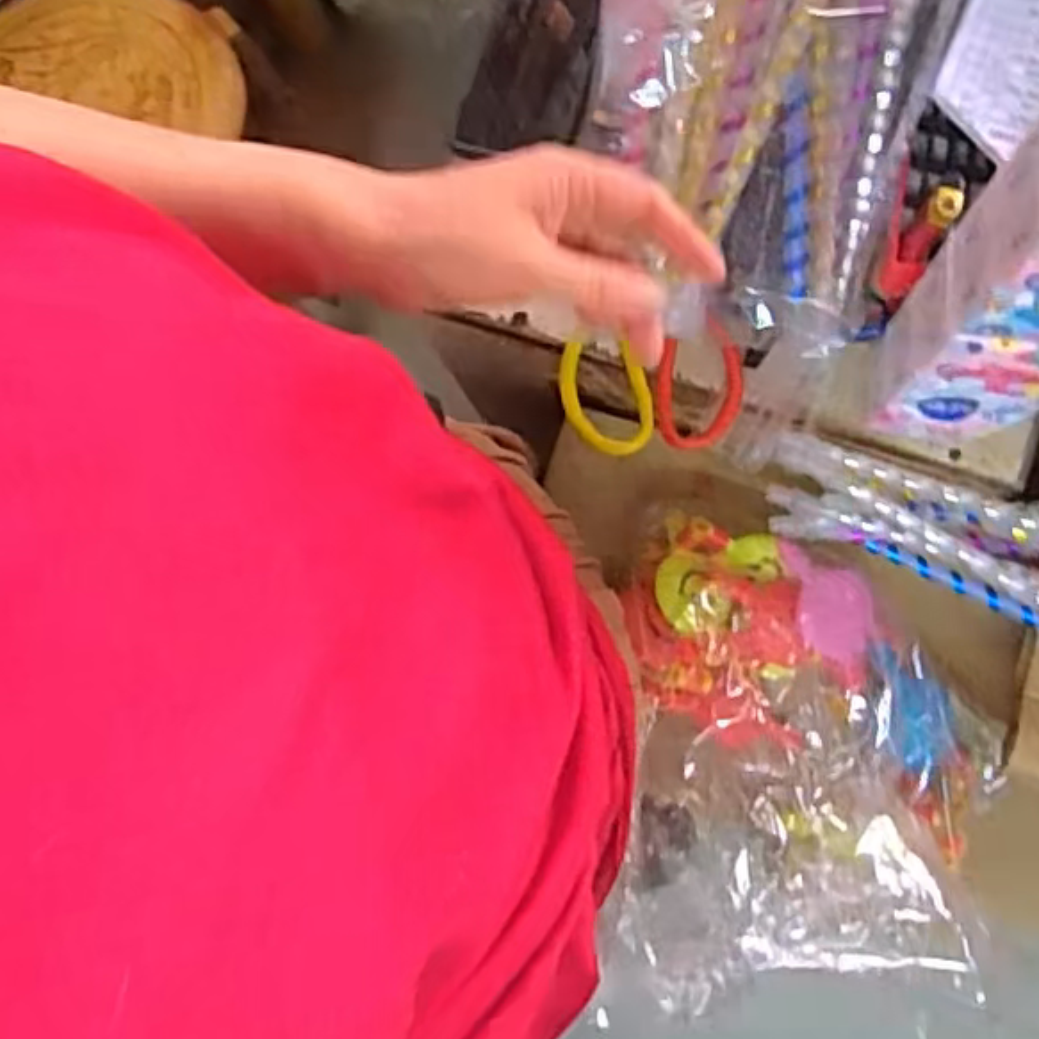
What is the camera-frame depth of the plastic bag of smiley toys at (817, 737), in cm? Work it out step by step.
Edge pixels: (692, 517), (692, 1017)
Physical size across the view ≈ 26.2 cm
Size in the image = 1017 − 517 = 500 px
Focal length ≈ 1030 px
Distance = focal length × physical size / size in the image = 1030 × 26.2 / 500 = 54.0 cm
